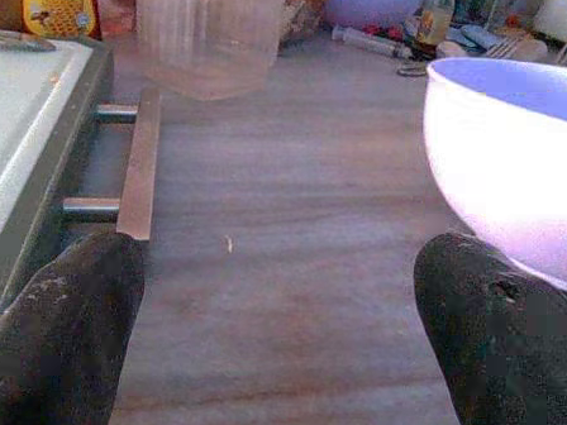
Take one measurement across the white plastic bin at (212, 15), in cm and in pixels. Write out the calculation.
Actual size: about 8.7 cm
Edge pixels: (138, 15), (281, 15)
Apparent size = 281 - 138 = 143 px
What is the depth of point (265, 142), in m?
0.27
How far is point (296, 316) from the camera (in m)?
0.16
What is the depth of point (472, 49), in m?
0.52
